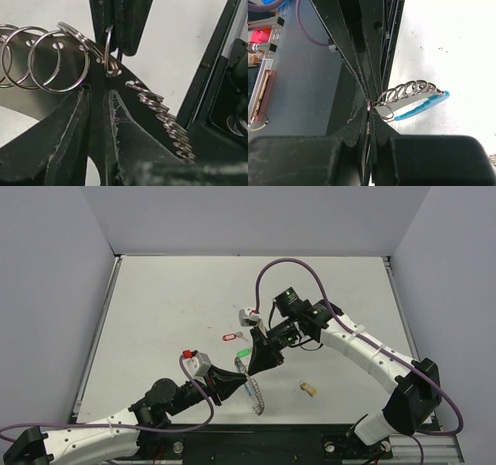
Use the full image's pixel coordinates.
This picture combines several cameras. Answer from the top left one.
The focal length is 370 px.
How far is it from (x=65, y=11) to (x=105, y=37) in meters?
0.355

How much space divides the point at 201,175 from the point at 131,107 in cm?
11.7

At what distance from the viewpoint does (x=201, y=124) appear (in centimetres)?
44.2

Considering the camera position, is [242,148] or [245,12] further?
[245,12]

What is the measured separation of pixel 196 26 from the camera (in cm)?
56.7

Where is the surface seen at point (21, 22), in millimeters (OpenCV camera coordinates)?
(-123, -85, 434)

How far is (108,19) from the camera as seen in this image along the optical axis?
0.135 metres

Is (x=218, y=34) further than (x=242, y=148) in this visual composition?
Yes

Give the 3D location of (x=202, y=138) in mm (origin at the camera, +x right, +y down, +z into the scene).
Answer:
(89, 51, 430)

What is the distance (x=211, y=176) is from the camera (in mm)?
34

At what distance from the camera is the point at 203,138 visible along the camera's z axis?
1.416 ft

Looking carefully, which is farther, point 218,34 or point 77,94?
point 218,34

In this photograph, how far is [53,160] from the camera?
7.9cm

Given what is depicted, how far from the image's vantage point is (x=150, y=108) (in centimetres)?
15.8

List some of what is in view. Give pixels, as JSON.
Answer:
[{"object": "ring", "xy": [13, 59]}]

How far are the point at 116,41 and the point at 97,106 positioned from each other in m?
0.026

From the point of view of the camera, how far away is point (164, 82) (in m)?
0.465

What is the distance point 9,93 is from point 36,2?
0.347 m
